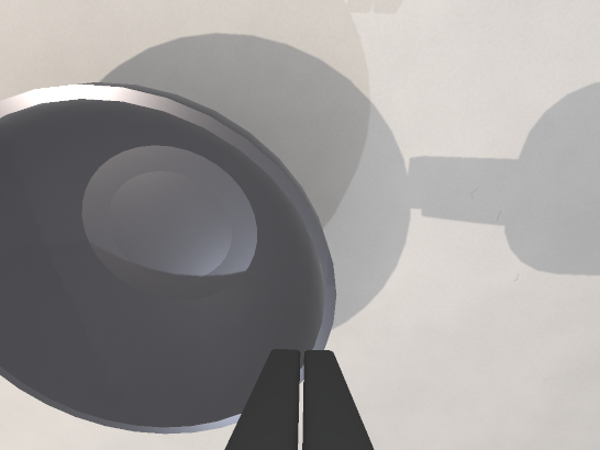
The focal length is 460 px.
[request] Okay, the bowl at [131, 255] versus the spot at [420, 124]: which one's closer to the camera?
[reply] the spot at [420, 124]
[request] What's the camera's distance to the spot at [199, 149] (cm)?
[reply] 13.8 cm
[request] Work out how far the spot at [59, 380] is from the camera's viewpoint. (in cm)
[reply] 14.8 cm
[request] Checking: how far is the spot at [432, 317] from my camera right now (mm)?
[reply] 171 mm
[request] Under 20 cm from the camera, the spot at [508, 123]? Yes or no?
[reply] yes
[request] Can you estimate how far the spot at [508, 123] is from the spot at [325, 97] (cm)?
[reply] 5.4 cm
